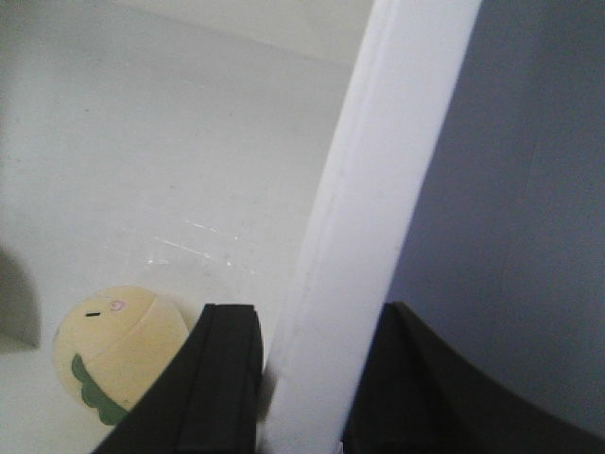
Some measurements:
depth from camera for the point at 15,205
Give it in cm. Answer in JSON. -> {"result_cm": 34.5}
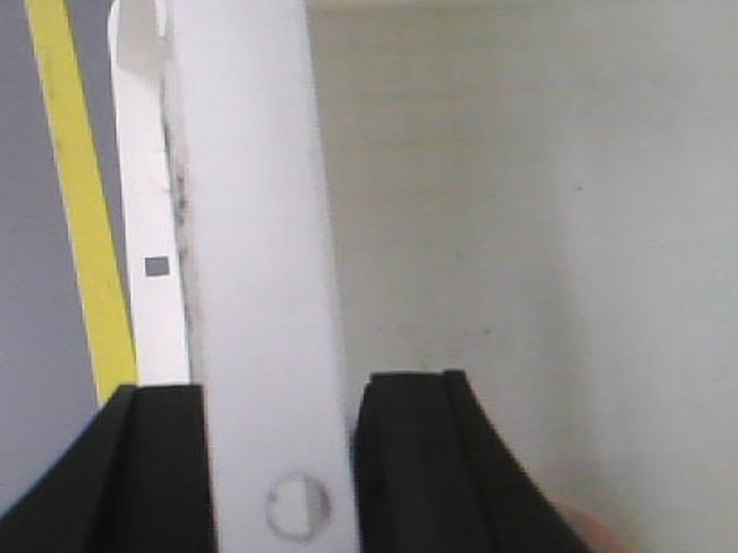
depth from camera for the point at 321,450
Give it in cm. Answer in JSON. -> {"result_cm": 8.8}
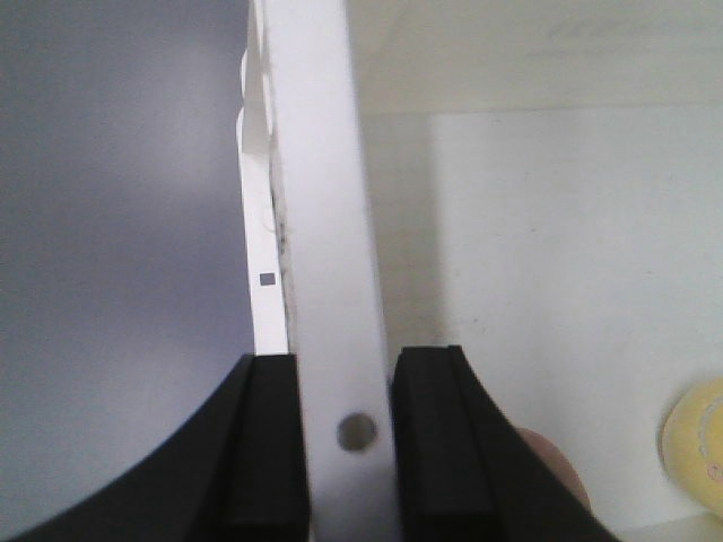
depth from camera for the point at 522,465
Give it in cm. Answer in JSON. -> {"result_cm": 7.7}
